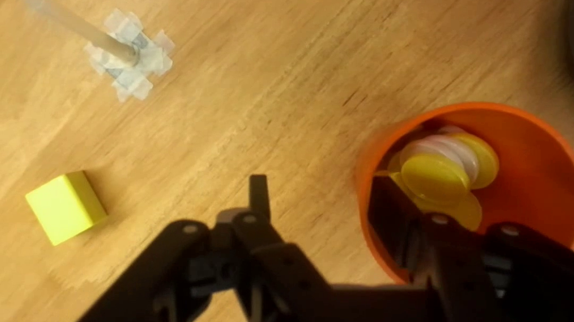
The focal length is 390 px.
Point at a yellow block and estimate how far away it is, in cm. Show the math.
Position in the image: (66, 207)
Edges: (51, 179), (81, 233)
Size in pixels = √((81 - 51)² + (233 - 179)²) = 62 px
Actual size ≈ 3.5 cm
Distance = focal length × actual size / size in pixels = 390 × 3.5 / 62 = 22.0 cm
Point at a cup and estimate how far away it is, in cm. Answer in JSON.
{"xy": [541, 157], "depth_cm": 14.5}
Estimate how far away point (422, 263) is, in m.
0.113
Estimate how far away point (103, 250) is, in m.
0.253
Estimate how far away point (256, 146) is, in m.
0.231
